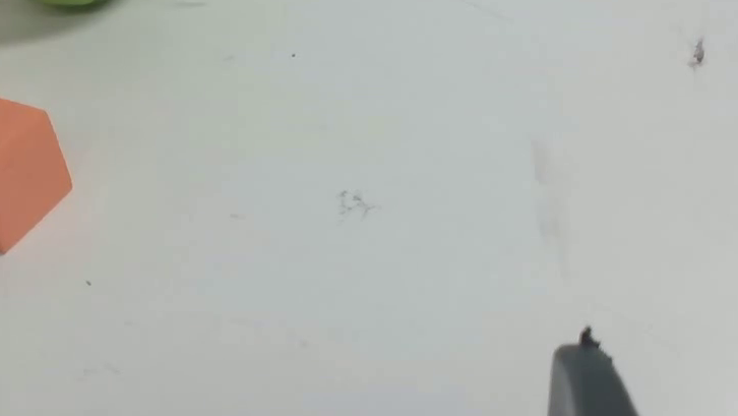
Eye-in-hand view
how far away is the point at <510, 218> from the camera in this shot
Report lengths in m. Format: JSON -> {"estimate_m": 0.304}
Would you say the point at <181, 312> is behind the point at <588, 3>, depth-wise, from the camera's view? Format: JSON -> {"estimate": false}
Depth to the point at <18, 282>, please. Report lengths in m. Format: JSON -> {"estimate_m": 0.293}
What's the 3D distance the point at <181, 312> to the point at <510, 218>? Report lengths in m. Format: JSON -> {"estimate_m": 0.110}
